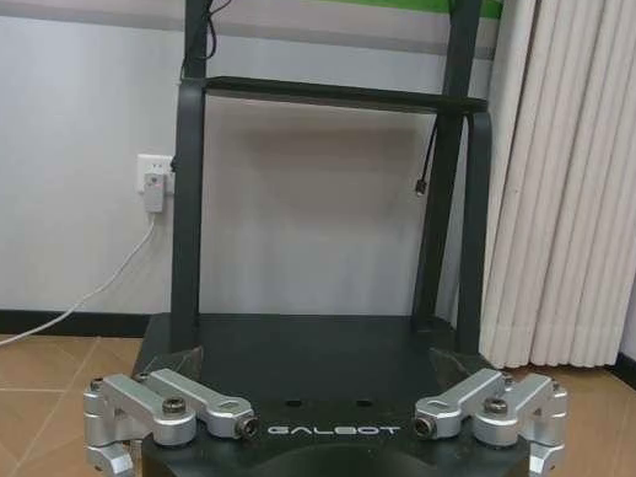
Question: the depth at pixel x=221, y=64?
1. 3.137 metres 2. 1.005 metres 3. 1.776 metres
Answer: 2

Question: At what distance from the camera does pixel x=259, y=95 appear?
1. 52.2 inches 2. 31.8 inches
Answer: 2

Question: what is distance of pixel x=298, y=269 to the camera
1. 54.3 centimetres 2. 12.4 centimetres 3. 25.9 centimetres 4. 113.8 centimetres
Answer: 4

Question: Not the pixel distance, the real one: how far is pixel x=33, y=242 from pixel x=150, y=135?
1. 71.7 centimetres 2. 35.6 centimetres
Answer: 2

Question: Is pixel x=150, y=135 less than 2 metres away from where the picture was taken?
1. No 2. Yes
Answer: 2

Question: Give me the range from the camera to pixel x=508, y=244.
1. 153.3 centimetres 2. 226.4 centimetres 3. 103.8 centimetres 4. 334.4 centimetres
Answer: 3

